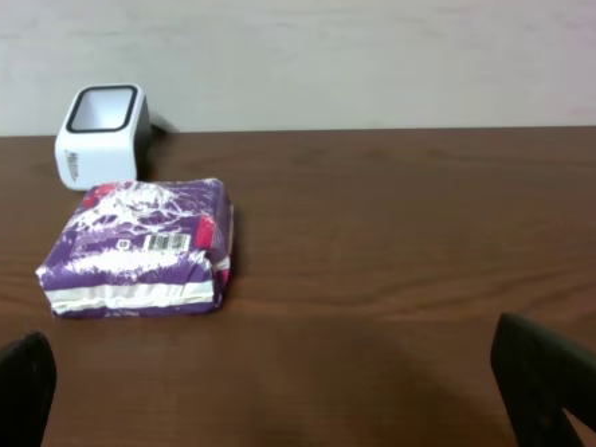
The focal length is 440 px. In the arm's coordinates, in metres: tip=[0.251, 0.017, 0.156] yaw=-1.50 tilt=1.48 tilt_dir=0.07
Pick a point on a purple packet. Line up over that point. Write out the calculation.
Purple packet: at (138, 249)
Where the gripper would land: below the image
Offset right in the image ≈ -0.091 m
Offset up in the image ≈ 0.184 m
Image right, in the arm's axes = (cos(yaw), sin(yaw)) = (cos(-1.50), sin(-1.50)) = (0.071, -0.997)
Image up, in the arm's axes = (-sin(yaw), cos(yaw)) = (0.997, 0.071)
Move = offset right × image right + offset up × image up = -0.091 × (0.071, -0.997) + 0.184 × (0.997, 0.071) = (0.177, 0.104) m
New position = tip + move = (0.251, 0.017) + (0.177, 0.104) = (0.428, 0.121) m
Length of the move = √(0.177² + 0.104²) = 0.205 m
Lined up to begin with (within 0.02 m)? 0.205 ≥ 0.02, so no
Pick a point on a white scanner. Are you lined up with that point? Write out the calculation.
White scanner: at (102, 133)
Where the gripper would land: below the image
Offset right in the image ≈ -0.179 m
Offset up in the image ≈ 0.383 m
Image right, in the arm's axes = (cos(yaw), sin(yaw)) = (cos(-1.50), sin(-1.50)) = (0.071, -0.997)
Image up, in the arm's axes = (-sin(yaw), cos(yaw)) = (0.997, 0.071)
Move = offset right × image right + offset up × image up = -0.179 × (0.071, -0.997) + 0.383 × (0.997, 0.071) = (0.369, 0.206) m
New position = tip + move = (0.251, 0.017) + (0.369, 0.206) = (0.620, 0.223) m
Length of the move = √(0.369² + 0.206²) = 0.423 m
Lined up (within 0.02 m)? 0.423 ≥ 0.02, so no
